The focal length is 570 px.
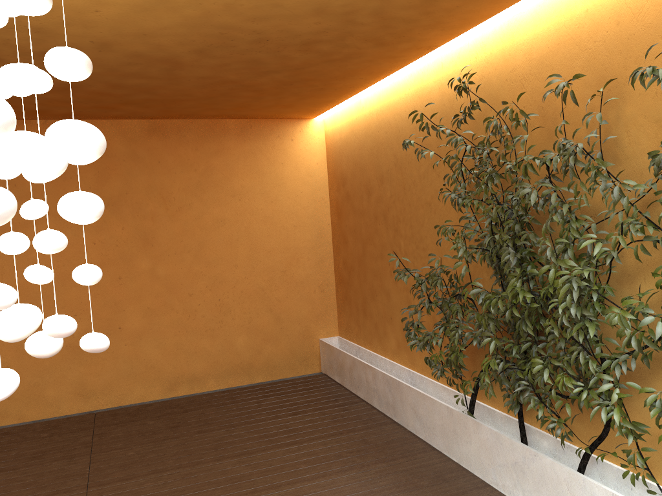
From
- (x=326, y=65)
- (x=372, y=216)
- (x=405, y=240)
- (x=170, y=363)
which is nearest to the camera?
(x=326, y=65)

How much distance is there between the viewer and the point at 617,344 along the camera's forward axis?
9.08ft

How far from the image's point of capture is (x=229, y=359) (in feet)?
21.1

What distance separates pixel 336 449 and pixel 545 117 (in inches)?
113

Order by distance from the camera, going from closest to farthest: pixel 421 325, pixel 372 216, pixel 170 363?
pixel 421 325, pixel 372 216, pixel 170 363

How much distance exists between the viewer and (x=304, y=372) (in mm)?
6764

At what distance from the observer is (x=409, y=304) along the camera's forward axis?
5142 mm

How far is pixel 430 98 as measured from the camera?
4521 millimetres

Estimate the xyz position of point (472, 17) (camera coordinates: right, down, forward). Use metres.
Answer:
(0.87, -1.42, 3.53)

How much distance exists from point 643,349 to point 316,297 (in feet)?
14.6

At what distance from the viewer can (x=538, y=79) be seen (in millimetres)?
3386

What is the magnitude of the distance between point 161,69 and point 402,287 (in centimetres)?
273

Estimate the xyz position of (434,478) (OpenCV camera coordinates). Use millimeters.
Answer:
(707, 1571, 3907)

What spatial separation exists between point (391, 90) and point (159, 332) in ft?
11.4

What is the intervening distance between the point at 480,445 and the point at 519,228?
5.25 ft

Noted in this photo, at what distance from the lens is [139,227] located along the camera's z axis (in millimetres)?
6070

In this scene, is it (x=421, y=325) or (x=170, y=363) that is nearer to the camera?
(x=421, y=325)

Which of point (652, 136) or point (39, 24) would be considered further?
point (39, 24)

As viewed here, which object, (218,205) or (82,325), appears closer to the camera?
(82,325)

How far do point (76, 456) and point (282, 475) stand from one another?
1.86 meters

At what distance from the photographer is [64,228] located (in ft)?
19.1

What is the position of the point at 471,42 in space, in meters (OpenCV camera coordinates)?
(0.97, -1.42, 3.97)

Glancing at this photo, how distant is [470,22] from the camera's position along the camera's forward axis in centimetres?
362
